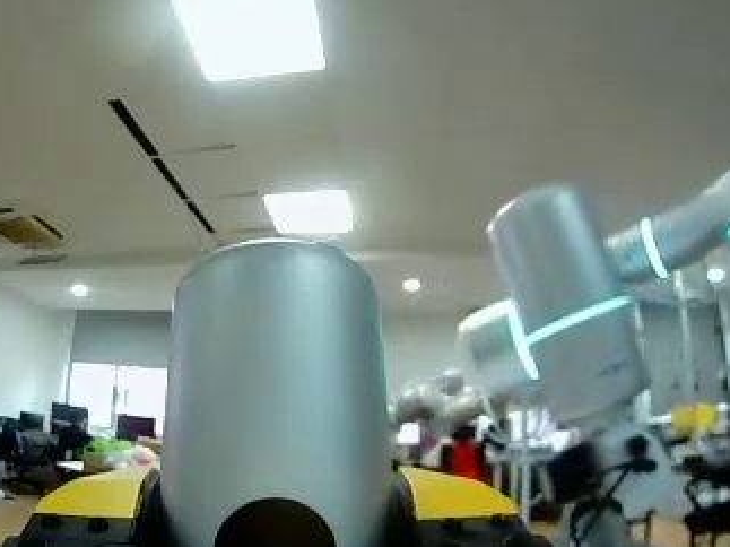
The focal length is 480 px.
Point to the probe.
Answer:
(279, 385)

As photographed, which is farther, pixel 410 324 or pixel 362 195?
pixel 410 324

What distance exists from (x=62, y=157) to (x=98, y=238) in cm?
137.2

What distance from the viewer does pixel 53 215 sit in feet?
10.95

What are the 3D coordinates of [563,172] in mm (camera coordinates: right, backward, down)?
(1434, -3156, -696)

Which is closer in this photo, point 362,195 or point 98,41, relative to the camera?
point 98,41

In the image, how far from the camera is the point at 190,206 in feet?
11.29

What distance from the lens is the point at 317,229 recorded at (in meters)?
3.87

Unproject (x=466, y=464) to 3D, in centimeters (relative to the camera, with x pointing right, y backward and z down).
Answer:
(96.6, -404.4, 171.1)

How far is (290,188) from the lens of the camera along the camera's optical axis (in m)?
3.29

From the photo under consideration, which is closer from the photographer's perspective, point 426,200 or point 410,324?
point 426,200

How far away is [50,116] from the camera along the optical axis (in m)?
2.23

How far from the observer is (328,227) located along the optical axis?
385.0cm

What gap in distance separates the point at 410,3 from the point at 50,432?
212.59 inches

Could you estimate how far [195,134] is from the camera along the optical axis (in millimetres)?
2610

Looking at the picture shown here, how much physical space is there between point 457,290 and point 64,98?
162.09 inches

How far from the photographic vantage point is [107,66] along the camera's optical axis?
1975mm

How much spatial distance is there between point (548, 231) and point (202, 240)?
397.4cm
